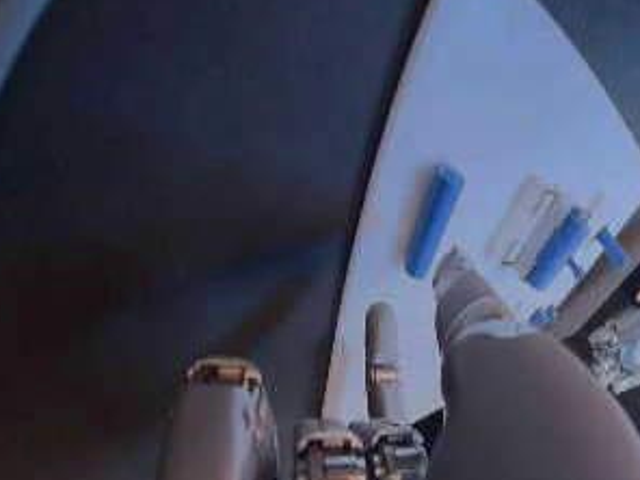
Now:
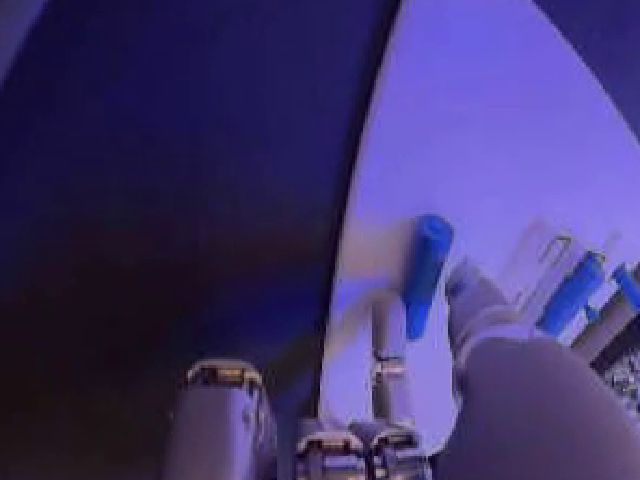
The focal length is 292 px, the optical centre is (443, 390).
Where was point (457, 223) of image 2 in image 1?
[466, 175]
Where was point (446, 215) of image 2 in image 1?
[459, 166]
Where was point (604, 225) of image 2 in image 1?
[589, 188]
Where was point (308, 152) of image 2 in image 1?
[354, 103]
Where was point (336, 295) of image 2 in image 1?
[362, 231]
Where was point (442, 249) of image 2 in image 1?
[454, 192]
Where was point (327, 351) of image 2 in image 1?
[348, 285]
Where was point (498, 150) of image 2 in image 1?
[501, 115]
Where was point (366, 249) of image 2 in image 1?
[391, 191]
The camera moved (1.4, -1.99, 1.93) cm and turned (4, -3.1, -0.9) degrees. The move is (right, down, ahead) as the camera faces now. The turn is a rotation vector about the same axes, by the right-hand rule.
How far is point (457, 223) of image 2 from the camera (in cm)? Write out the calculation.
In image 1: (466, 175)
Lens distortion: too large to triangulate
Estimated depth ≈ 12.2 cm
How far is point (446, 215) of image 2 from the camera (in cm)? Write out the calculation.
In image 1: (459, 166)
Lens distortion: too large to triangulate
Estimated depth ≈ 11.4 cm
